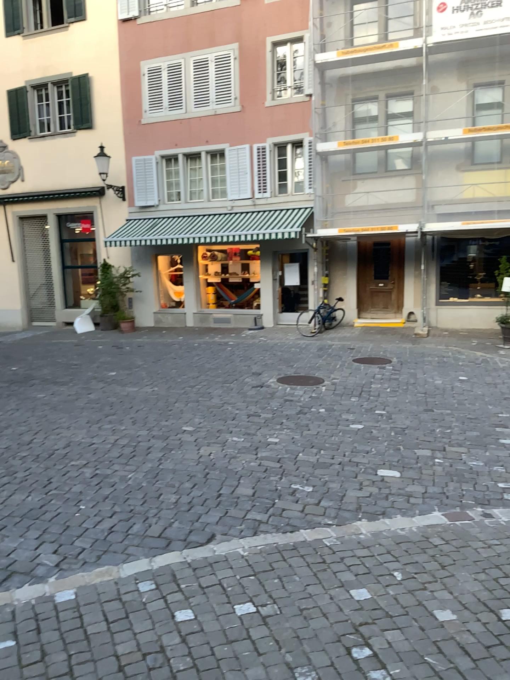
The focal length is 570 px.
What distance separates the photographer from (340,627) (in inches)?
115

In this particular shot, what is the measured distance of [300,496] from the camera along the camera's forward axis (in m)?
4.62

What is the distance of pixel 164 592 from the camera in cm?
330

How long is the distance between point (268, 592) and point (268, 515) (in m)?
1.04

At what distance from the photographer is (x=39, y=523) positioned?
416 centimetres

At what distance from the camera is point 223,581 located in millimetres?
3398

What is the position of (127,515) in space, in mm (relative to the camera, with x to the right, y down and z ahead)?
(-956, 1383, 4293)

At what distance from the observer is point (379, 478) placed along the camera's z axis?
497 cm

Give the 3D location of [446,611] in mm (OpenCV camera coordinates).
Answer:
(1039, 1504, 3064)

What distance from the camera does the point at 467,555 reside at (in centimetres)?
367

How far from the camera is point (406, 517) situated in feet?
13.9

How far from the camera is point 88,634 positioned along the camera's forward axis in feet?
9.61

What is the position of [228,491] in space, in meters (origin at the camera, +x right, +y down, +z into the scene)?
(-0.21, 1.32, 4.72)

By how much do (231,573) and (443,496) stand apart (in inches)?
78.8
